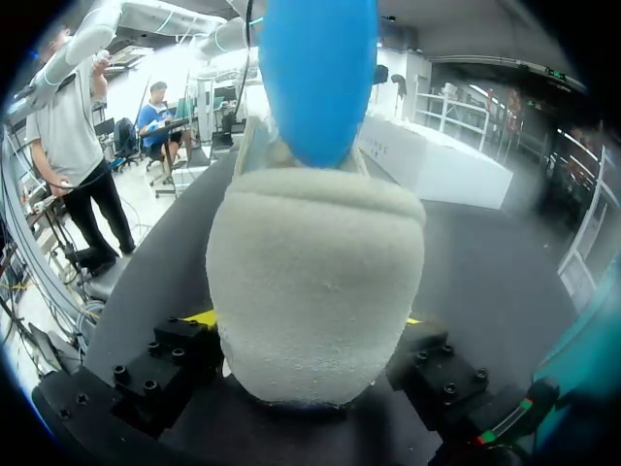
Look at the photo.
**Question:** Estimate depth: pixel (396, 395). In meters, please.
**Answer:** 0.088 meters

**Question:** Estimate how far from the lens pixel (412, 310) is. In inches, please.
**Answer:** 5.5 inches

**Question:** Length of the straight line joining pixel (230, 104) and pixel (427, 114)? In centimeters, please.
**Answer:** 413.4 centimeters

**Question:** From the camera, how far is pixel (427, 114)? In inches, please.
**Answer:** 132.0 inches

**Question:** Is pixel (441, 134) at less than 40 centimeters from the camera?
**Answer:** no

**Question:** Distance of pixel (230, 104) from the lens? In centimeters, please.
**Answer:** 314.7 centimeters

